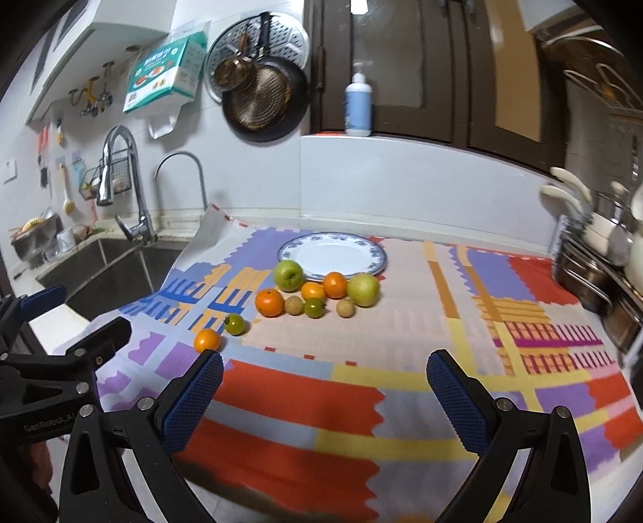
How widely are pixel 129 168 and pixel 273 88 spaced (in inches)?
24.44

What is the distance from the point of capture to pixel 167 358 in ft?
0.859

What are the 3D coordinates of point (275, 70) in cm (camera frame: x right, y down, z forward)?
(-10.8, -44.7, 39.2)

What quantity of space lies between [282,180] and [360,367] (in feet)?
1.579

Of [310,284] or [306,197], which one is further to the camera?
[306,197]

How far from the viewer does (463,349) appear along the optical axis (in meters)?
0.287

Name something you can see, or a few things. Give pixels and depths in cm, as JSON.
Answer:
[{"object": "green apple", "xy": [288, 274], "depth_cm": 38.2}, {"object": "blue-rimmed white plate", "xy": [372, 252], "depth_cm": 51.4}, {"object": "green tomato", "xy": [234, 324], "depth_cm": 30.1}, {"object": "paler apple", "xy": [363, 290], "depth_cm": 34.9}, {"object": "lone orange", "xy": [207, 340], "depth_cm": 26.7}]

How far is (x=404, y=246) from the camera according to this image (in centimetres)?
55.2

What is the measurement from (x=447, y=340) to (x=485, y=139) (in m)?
0.524

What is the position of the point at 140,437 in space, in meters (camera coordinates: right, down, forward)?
(-0.054, 0.047, 0.046)

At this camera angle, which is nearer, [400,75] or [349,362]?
[349,362]

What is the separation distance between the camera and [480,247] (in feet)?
1.758

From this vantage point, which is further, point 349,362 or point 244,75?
point 244,75

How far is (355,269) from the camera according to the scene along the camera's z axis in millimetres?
459

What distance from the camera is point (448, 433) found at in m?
0.188

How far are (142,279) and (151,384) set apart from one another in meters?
0.508

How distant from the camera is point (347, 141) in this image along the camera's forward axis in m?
0.496

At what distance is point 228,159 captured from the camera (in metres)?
0.566
